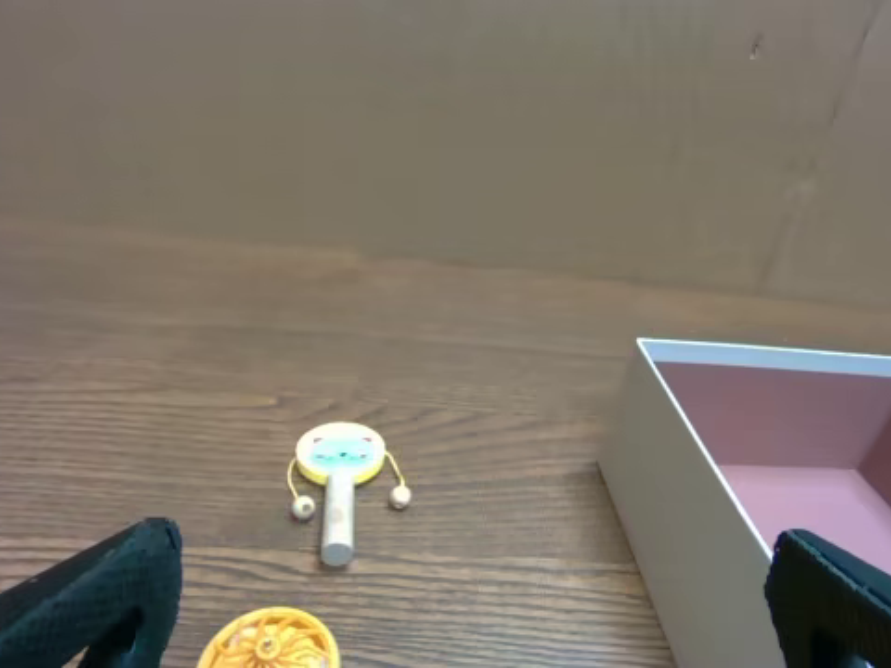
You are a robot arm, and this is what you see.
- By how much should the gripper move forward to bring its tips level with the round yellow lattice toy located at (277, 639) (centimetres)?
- 8.2 centimeters.
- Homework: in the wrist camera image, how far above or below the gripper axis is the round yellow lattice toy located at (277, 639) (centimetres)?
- Move 13.1 centimeters down.
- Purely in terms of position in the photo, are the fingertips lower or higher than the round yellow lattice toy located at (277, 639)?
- In the photo, the fingertips appear higher than the round yellow lattice toy located at (277, 639).
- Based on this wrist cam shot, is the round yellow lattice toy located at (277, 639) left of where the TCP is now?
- yes
